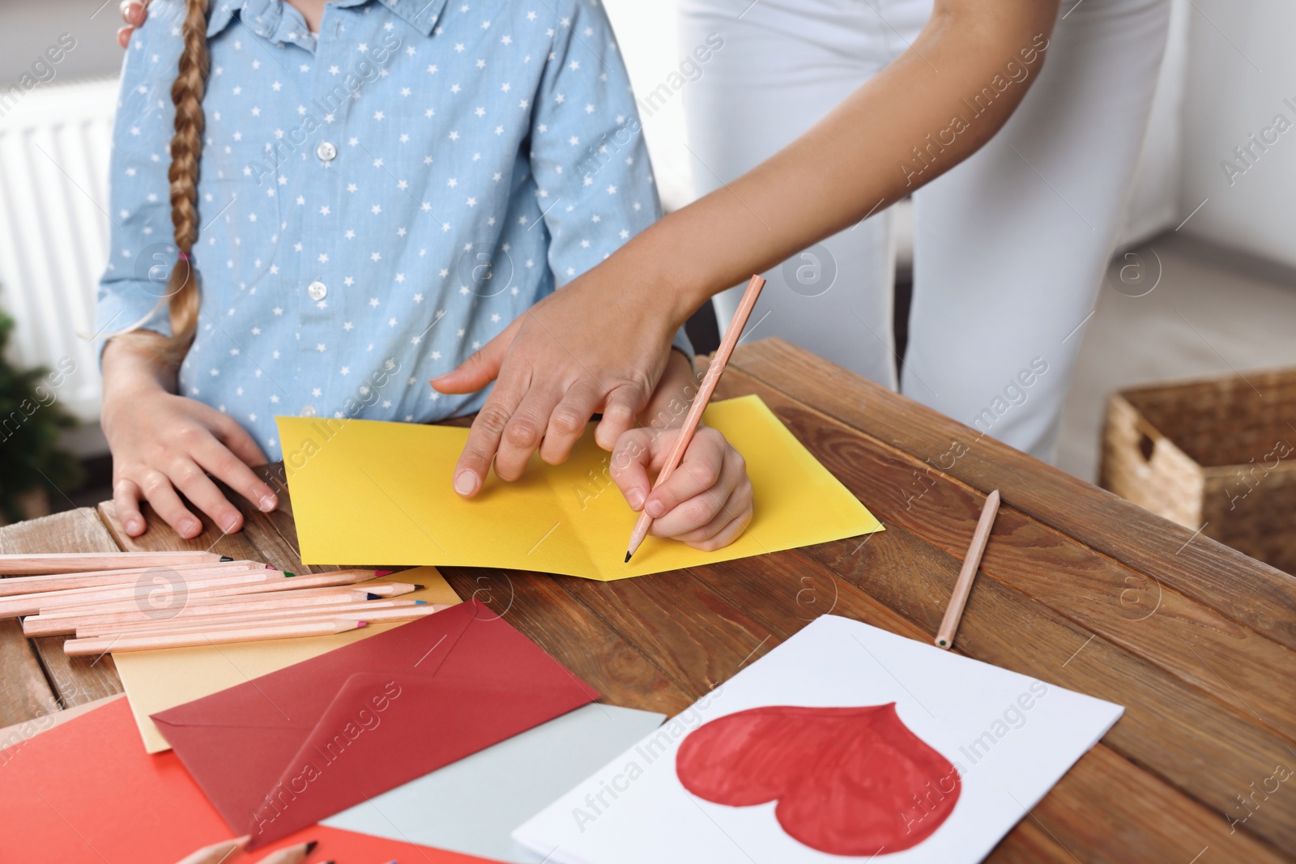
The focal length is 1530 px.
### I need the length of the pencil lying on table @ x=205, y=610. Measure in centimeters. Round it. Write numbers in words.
Seventeen centimetres.

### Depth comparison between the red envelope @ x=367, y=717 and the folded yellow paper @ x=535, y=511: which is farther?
The folded yellow paper.

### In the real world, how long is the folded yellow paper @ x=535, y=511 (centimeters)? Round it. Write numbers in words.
Twenty-nine centimetres.

